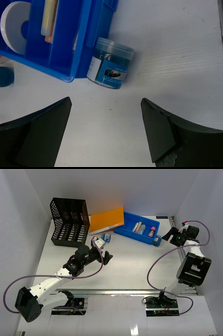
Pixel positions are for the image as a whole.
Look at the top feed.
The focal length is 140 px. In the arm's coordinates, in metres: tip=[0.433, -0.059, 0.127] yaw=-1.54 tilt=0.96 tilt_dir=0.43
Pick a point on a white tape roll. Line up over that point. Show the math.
White tape roll: pixel (14, 26)
Going straight down, the gripper lands at: (138, 93)
Offset right in the picture ≈ -0.222 m
Offset up in the picture ≈ 0.130 m
Picture right, in the arm's axes = (cos(yaw), sin(yaw)) = (cos(-1.54), sin(-1.54)) = (0.031, -1.000)
Picture up, in the arm's axes = (-sin(yaw), cos(yaw)) = (1.000, 0.031)
Move = offset right × picture right + offset up × picture up = -0.222 × (0.031, -1.000) + 0.130 × (1.000, 0.031) = (0.123, 0.226) m
Target = tip + move = (0.433, -0.059) + (0.123, 0.226) = (0.556, 0.167) m
Distance to move = √(0.123² + 0.226²) = 0.257 m
Lined up already (within 0.02 m)? 0.257 ≥ 0.02, so no
